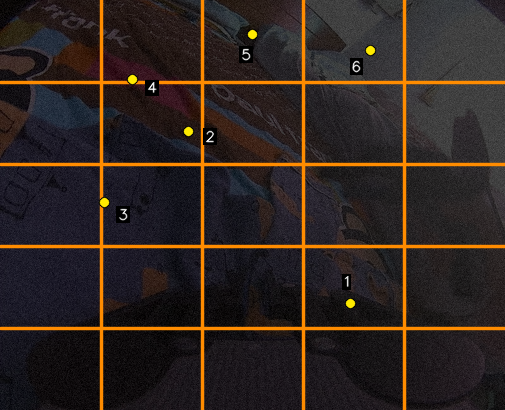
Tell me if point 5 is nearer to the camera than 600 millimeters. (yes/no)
No.
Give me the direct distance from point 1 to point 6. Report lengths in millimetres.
2089 millimeters.
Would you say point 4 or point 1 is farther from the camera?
Point 4.
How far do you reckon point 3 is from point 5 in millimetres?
1688 millimeters.
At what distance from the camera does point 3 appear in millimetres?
114 millimeters.
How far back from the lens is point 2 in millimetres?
236 millimeters.
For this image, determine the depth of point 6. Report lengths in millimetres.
1360 millimeters.
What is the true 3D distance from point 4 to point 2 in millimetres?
108 millimeters.
